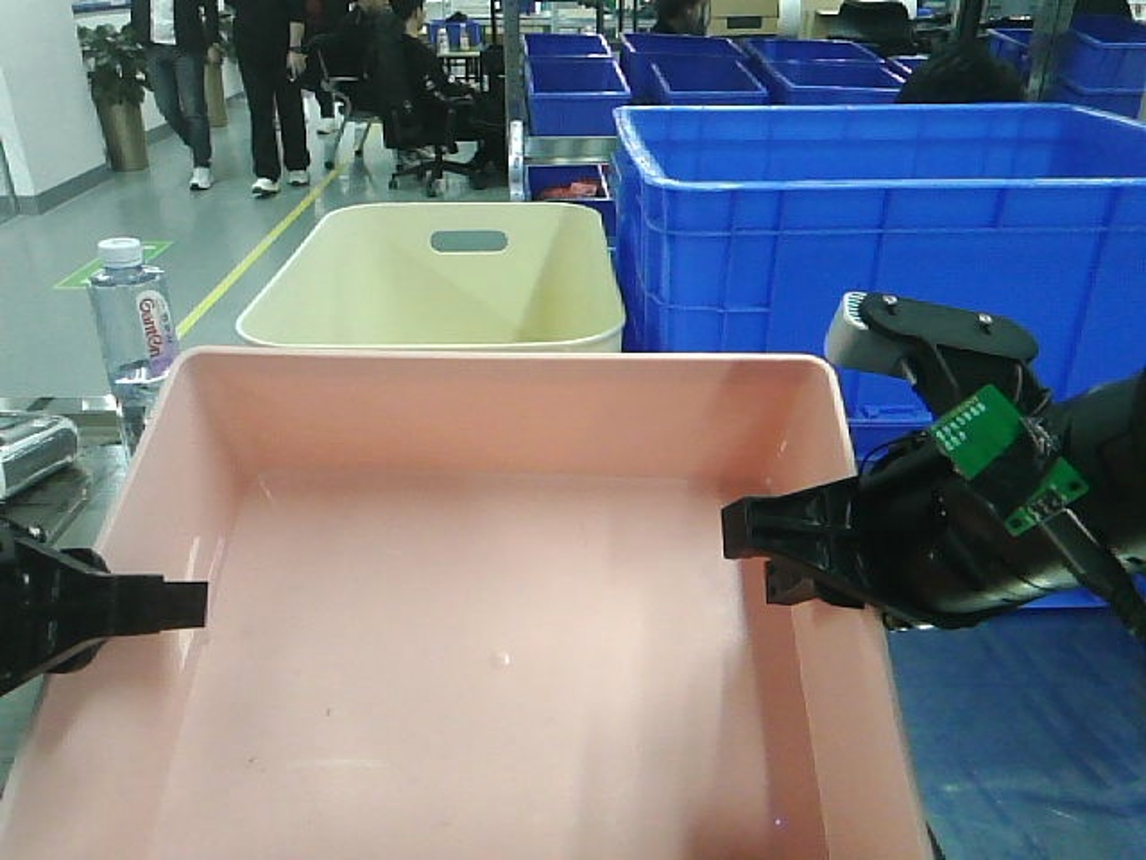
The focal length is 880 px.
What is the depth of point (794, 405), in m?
0.45
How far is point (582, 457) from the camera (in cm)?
49.4
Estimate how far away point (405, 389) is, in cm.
44.7
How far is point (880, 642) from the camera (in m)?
0.34
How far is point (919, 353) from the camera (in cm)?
33.6
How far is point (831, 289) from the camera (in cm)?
55.8
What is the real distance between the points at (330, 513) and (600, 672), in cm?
17.5
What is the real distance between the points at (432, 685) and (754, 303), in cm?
30.3
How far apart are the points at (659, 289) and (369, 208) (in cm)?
39.6
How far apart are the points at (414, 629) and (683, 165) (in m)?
0.54
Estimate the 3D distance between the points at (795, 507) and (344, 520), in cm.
25.9
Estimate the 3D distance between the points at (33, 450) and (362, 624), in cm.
52.5
